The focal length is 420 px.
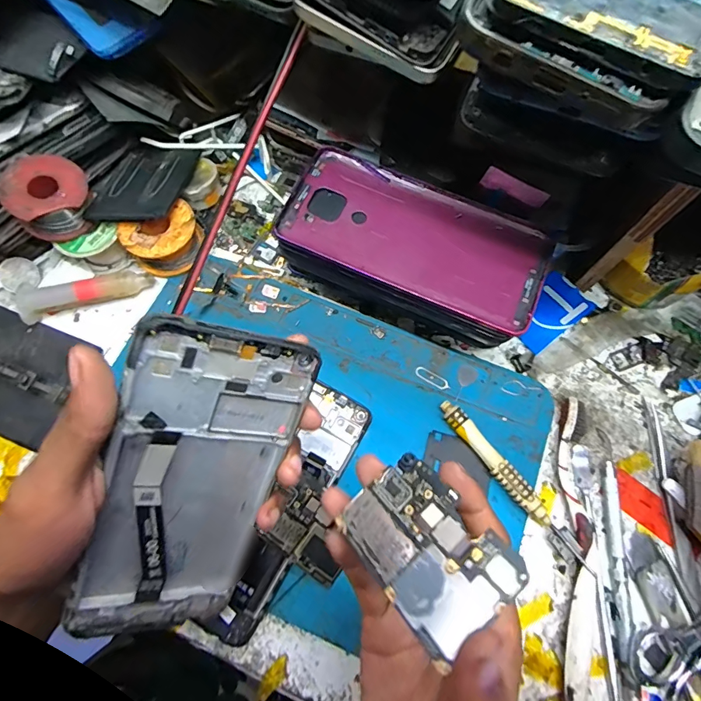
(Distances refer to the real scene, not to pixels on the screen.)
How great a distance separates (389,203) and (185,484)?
0.20 meters

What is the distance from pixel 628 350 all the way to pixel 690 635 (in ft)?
0.57

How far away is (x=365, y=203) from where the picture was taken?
0.27 meters

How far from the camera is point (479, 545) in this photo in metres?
0.15

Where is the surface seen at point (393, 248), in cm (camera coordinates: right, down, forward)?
(2.7, -6.2, 25.7)

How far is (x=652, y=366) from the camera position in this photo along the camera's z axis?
299mm

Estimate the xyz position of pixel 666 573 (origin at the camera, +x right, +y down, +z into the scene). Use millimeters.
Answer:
(191, 135, 255)

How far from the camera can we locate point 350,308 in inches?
12.42

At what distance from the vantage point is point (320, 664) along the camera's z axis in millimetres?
244

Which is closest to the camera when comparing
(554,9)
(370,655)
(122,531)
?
(554,9)

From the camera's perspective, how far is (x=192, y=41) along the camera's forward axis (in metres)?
0.30

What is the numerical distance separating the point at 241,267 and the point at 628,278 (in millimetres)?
283

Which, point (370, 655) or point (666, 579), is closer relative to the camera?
point (370, 655)

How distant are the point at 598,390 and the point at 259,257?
0.882ft

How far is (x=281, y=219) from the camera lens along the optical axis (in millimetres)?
257

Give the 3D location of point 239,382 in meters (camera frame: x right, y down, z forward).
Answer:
(-0.045, 0.013, 0.173)

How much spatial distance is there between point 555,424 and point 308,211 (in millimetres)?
217

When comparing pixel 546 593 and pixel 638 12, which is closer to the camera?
pixel 638 12

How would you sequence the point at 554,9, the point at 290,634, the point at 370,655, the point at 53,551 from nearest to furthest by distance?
the point at 554,9, the point at 53,551, the point at 370,655, the point at 290,634

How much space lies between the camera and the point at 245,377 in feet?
0.57

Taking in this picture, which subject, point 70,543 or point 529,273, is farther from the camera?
point 529,273

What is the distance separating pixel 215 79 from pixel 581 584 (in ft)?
1.41

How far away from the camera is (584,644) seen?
0.24 meters
